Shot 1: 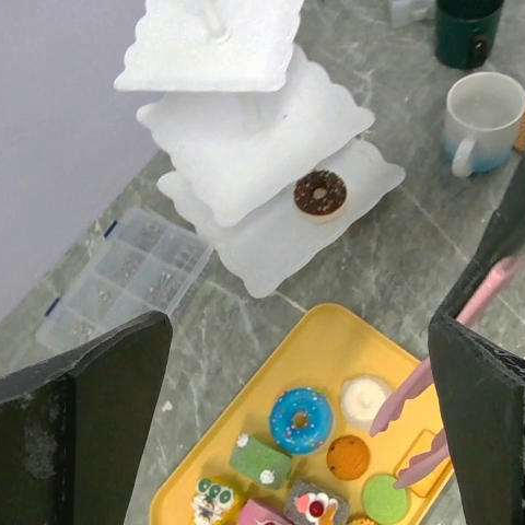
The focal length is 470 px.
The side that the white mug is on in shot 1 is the right.
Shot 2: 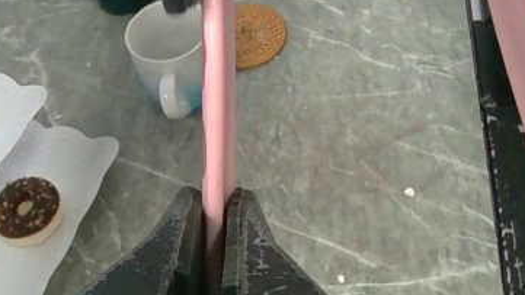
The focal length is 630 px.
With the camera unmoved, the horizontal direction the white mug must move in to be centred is right.
